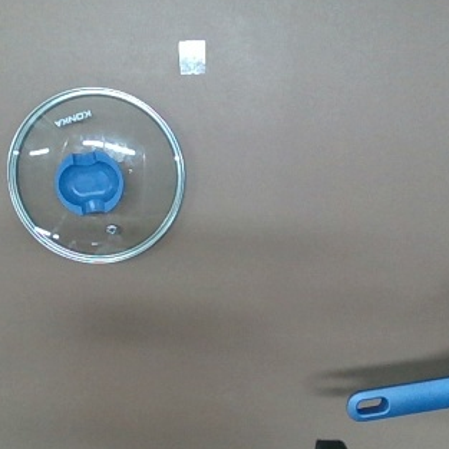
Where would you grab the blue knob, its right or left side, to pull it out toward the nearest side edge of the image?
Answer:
left
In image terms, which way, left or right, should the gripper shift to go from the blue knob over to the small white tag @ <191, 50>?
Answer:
right
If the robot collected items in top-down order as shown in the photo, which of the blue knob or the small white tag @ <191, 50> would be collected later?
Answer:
the blue knob
